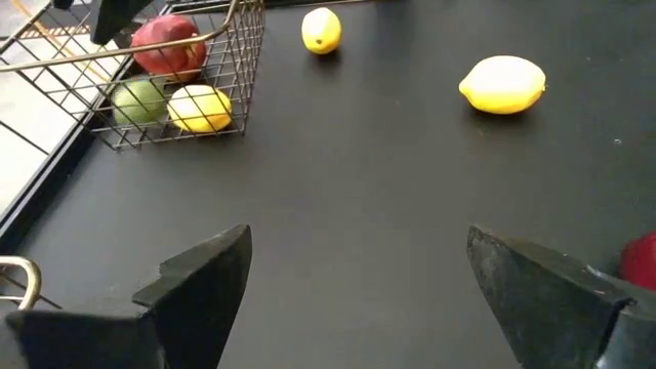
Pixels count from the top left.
[INFO] width (the lemon): 5.0 centimetres
[INFO] more remote of the red apple and the lemon: the red apple
